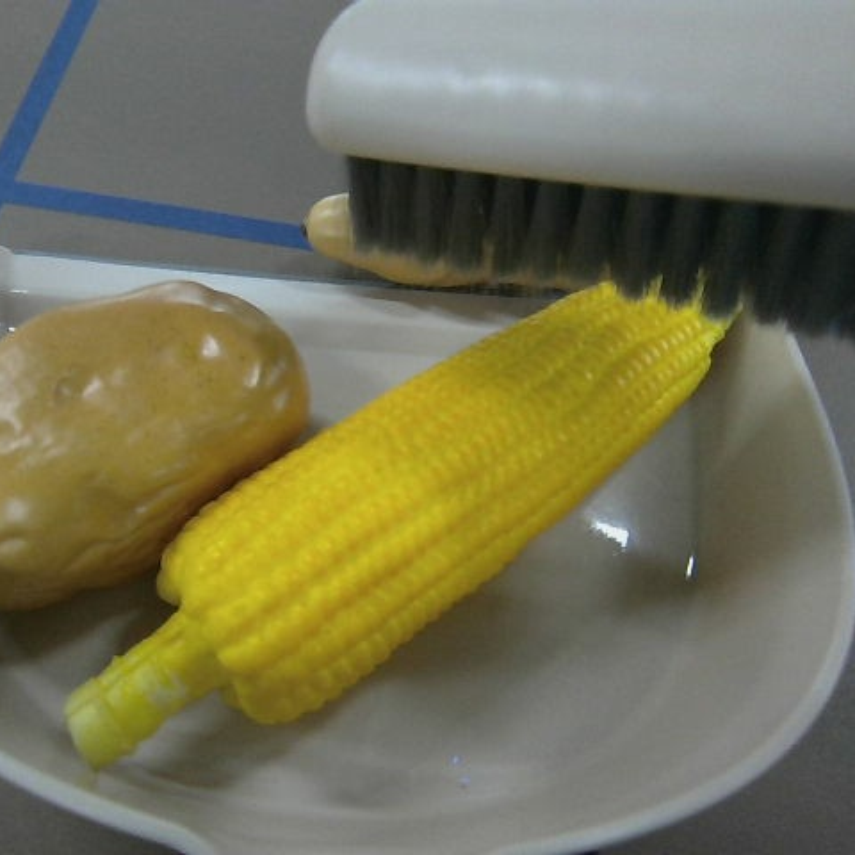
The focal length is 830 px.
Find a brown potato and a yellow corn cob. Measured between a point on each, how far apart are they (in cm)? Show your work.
Brown potato: at (120, 410), depth ≈ 17.7 cm
Yellow corn cob: at (325, 560), depth ≈ 16.6 cm
Gap in the image plane ≈ 5.3 cm
Depth gap = 17.7 − 16.6 = 1.1 cm
Total distance = √(gap in the image plane² + depth gap²) = √(5.3² + 1.1²) = 5.4 cm
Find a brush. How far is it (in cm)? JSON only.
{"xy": [681, 152], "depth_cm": 12.5}
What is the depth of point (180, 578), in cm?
16.8
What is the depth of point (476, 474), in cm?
17.8
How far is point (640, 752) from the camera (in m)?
0.19
